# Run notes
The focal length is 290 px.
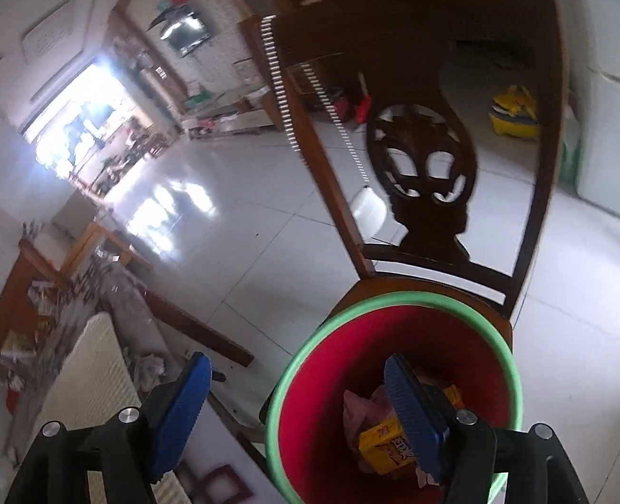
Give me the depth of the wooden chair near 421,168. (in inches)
15.4
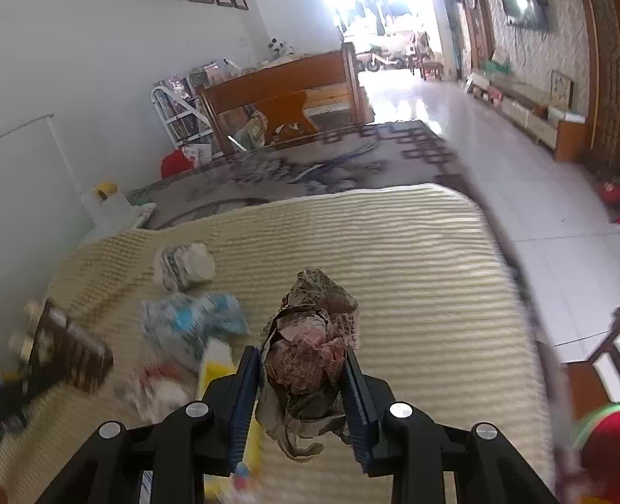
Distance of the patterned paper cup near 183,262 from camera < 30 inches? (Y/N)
Y
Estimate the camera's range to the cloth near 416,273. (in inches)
11.6
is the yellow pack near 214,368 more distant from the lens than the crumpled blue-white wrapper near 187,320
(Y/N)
N
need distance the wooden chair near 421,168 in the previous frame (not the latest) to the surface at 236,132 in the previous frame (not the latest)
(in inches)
114.7
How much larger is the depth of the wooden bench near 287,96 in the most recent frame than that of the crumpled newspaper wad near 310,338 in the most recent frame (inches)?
21.9
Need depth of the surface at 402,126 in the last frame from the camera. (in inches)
23.5
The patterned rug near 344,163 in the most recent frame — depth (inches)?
20.6
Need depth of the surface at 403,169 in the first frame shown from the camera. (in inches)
17.0
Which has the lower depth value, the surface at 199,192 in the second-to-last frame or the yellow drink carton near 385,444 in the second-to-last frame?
yellow drink carton near 385,444 in the second-to-last frame
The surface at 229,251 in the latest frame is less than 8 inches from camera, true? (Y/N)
N
